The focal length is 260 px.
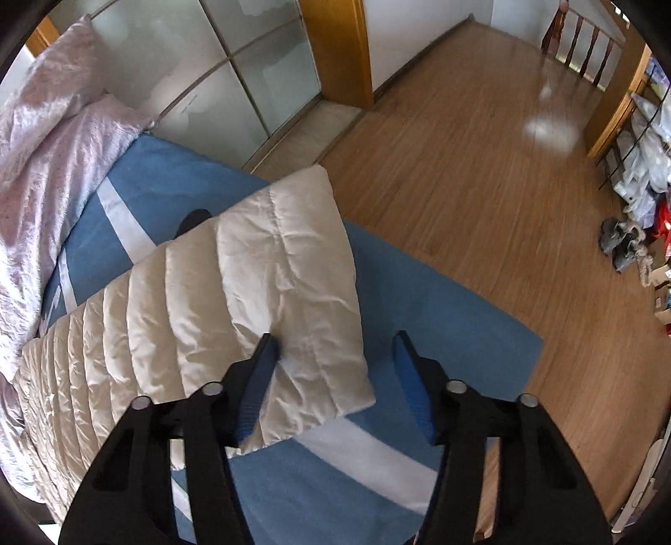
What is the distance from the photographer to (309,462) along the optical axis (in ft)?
0.333

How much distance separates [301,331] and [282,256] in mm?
38

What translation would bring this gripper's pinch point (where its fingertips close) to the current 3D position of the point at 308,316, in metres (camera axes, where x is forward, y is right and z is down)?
(-0.012, -0.013, -0.017)

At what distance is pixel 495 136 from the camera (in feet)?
2.747

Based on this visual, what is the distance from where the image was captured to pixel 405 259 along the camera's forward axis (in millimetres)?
126

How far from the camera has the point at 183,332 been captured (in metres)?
0.127

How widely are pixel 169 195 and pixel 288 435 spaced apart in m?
0.196

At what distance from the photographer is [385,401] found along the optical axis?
0.107m

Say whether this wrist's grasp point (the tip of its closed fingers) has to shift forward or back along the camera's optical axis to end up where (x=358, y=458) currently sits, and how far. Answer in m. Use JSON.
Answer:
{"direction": "back", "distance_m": 0.032}

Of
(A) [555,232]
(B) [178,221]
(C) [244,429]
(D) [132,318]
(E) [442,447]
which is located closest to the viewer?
(C) [244,429]

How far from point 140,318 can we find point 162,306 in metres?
0.020

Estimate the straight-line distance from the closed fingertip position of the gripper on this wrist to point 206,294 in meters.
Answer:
0.076

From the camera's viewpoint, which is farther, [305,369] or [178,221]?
[178,221]

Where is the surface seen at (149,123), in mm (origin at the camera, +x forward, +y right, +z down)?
(235, -250, -202)

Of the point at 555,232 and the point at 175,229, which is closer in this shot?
the point at 175,229

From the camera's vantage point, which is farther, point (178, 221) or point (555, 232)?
point (555, 232)

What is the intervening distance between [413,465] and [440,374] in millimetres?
55

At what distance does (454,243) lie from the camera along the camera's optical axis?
761 mm

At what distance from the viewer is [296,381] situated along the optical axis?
112 millimetres

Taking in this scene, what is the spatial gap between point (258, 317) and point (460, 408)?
0.321 feet

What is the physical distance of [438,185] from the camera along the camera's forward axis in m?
0.823

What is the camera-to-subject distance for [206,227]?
140mm

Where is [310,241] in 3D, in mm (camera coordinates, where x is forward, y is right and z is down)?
(126, -12, -16)

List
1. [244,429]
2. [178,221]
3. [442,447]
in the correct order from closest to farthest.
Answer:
1. [244,429]
2. [442,447]
3. [178,221]

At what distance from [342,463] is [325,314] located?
74 mm

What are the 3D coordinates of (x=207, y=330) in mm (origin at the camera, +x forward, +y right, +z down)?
(125, -69, 31)

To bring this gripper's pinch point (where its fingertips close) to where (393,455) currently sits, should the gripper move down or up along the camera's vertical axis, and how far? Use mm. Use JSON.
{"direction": "down", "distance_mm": 47}
